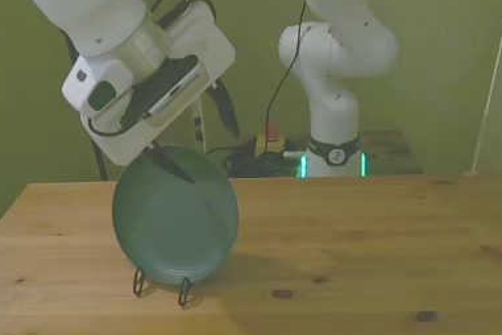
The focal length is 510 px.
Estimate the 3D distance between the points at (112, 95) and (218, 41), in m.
0.143
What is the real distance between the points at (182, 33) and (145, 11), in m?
0.055
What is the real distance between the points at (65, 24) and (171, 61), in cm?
12.6
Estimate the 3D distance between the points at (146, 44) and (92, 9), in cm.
6.4
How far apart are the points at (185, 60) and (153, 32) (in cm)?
6.4
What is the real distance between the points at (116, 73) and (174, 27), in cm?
9.6
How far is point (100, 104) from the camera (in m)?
0.542
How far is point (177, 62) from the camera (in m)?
0.587
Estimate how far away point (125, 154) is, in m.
0.606
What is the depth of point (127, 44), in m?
0.514
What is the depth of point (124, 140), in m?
0.595
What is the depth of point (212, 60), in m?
0.608
